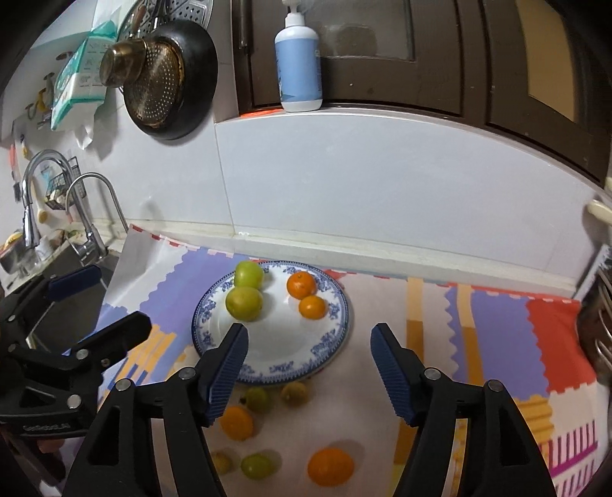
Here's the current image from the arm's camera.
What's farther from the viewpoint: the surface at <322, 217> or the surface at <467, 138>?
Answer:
The surface at <322, 217>
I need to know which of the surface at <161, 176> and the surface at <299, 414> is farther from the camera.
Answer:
The surface at <161, 176>
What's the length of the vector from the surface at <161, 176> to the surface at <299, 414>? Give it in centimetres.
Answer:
47.6 centimetres
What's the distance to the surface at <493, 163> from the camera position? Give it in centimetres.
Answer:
21.8 centimetres
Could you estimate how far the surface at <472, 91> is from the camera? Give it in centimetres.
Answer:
21.2 centimetres
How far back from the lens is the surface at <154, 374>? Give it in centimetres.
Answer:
23.8 centimetres
